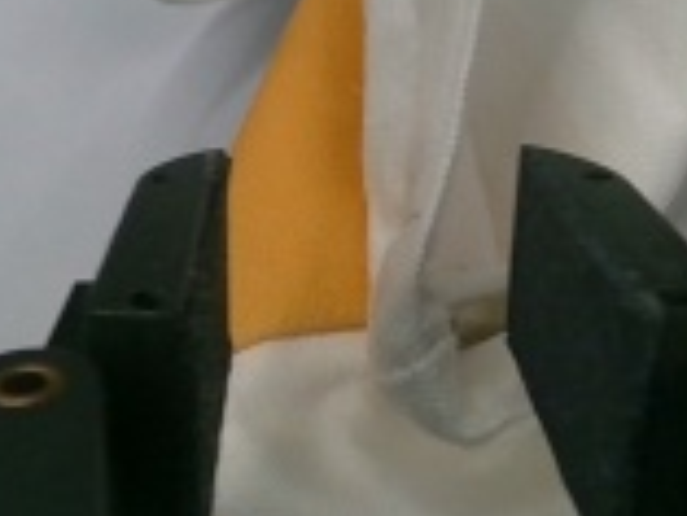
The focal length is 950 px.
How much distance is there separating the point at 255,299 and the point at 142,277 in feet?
0.19

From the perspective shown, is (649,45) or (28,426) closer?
(28,426)

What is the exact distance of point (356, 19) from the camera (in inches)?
6.85

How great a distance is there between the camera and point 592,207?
0.09m

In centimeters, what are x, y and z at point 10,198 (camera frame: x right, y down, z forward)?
(-8.4, -1.5, 23.3)

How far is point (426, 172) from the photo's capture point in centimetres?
10.3

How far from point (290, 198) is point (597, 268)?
0.08 metres

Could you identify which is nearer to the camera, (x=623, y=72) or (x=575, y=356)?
(x=575, y=356)

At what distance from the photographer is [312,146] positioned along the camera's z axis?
16.0cm

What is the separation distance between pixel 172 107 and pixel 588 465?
168 mm

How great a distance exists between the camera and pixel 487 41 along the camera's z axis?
17.7cm

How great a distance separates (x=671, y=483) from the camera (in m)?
0.08

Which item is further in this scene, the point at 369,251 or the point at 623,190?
the point at 369,251

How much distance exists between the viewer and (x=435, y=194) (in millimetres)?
98

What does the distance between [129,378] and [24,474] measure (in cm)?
1.5

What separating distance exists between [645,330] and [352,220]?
7.9 centimetres

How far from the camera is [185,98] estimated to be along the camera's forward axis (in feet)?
0.76

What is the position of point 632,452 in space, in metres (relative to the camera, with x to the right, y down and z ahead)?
(0.023, 0.015, 0.079)

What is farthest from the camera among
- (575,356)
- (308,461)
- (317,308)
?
(317,308)

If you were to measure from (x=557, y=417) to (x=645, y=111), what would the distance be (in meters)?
0.09

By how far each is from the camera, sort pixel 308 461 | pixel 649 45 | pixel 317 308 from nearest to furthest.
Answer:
pixel 308 461
pixel 317 308
pixel 649 45

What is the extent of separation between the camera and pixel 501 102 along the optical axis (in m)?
0.17

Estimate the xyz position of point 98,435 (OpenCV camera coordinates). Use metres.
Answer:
(-0.017, 0.012, 0.064)
